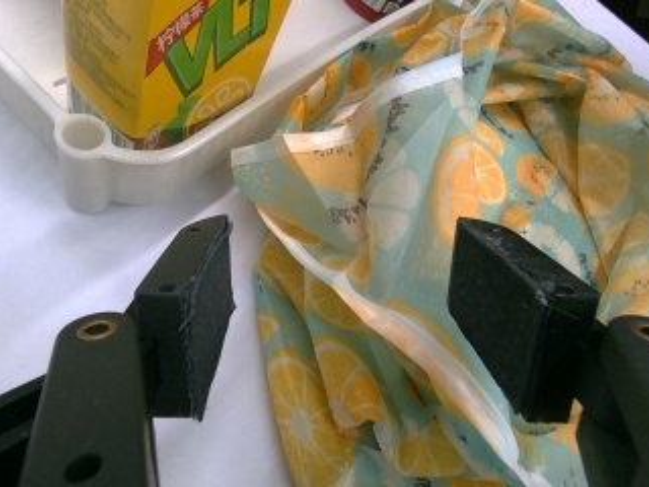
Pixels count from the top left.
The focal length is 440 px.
Could you estimate how far the spot at (333, 185) is from the camera in cm? Roughly is fine.
The camera is 15 centimeters from the spot at (333, 185).

distance from camera to the spot at (479, 352) in cm? Roughly is fine.
I'd say 9 centimeters.

At what distance from the camera does the spot at (293, 319) appear in cm? Roughly is fine.
16 centimeters or so.

Distance of the spot at (623, 151) relative to the spot at (333, 185) in cm? Roughly is fine.
My estimate is 21 centimeters.

